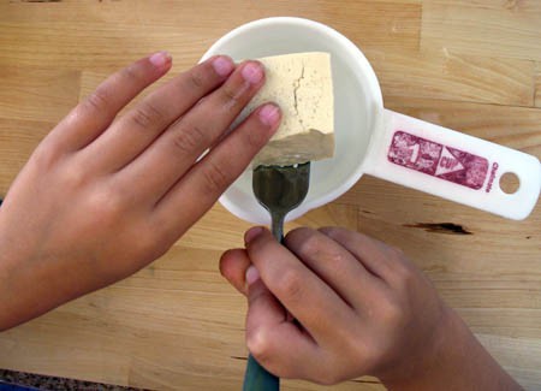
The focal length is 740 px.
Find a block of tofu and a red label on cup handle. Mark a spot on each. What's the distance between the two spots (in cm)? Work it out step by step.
Block of tofu: pixel (298, 108), depth ~ 35.1 cm
Red label on cup handle: pixel (440, 161), depth ~ 38.1 cm
Difference in the image plane ~ 7.8 cm
Depth difference = 38.1 - 35.1 = 3.0 cm
Total distance = sqrt(difference in the image plane**2 + depth difference**2) = sqrt(7.8**2 + 3.0**2) = 8.4 cm
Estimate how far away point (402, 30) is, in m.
0.431
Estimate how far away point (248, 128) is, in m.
0.344
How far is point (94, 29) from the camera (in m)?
0.443
